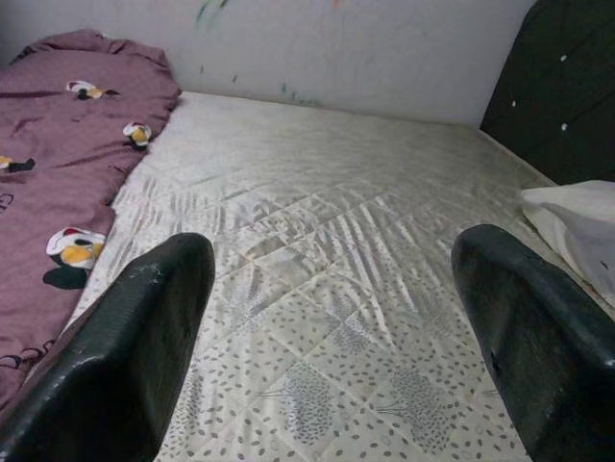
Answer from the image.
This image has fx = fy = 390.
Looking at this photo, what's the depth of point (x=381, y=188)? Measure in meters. About 1.015 meters.
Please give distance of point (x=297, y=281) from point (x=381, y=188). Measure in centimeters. About 45.7 centimeters.
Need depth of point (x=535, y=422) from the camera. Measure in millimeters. About 70 millimeters.
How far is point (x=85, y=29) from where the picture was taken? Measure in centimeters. About 129.3 centimeters.
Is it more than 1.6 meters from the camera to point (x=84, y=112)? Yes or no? No.
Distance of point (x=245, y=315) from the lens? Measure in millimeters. About 575 millimeters.
